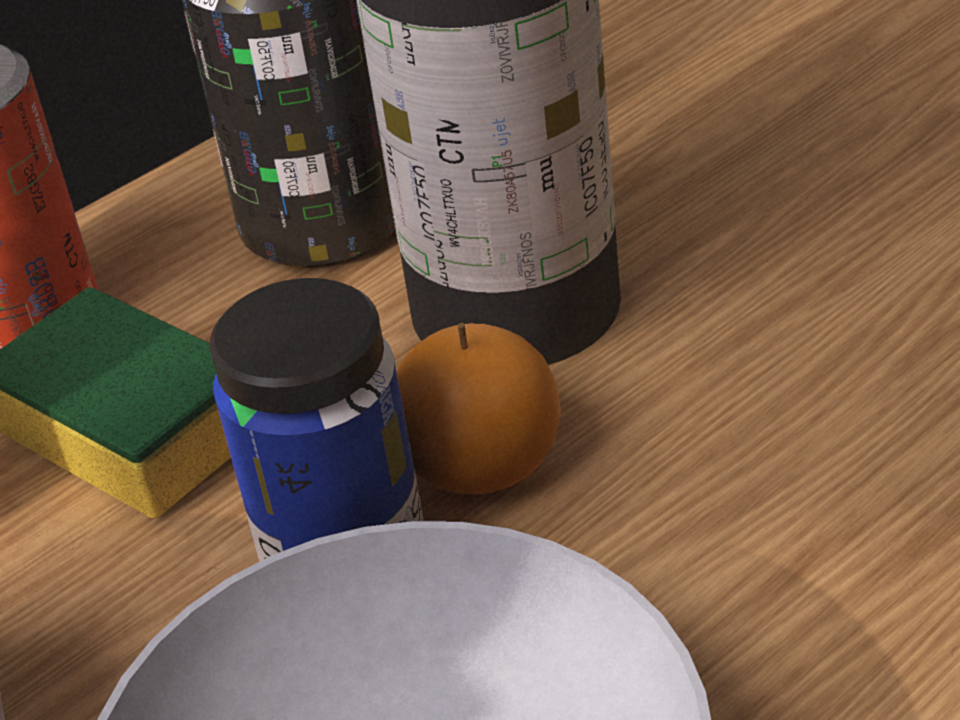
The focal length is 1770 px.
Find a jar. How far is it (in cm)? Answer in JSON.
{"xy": [312, 413], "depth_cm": 56.3}
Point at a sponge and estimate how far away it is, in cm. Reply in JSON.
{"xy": [115, 400], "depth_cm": 66.2}
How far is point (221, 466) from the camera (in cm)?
68.0
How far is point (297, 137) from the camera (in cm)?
72.3
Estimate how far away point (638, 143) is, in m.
0.82
